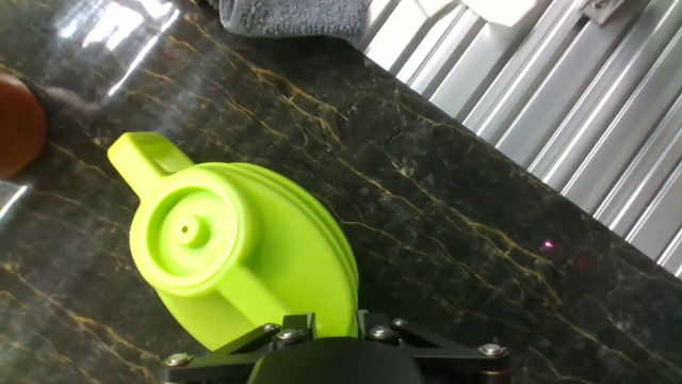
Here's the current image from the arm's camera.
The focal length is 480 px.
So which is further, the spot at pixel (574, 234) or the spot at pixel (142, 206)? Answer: the spot at pixel (574, 234)
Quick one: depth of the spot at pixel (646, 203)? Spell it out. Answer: forty-seven centimetres
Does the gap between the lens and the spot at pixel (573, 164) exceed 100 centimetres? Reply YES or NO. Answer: NO
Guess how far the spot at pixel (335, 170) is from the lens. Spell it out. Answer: forty-seven centimetres
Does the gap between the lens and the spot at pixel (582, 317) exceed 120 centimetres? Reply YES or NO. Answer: NO
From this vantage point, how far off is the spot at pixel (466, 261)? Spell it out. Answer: forty-seven centimetres
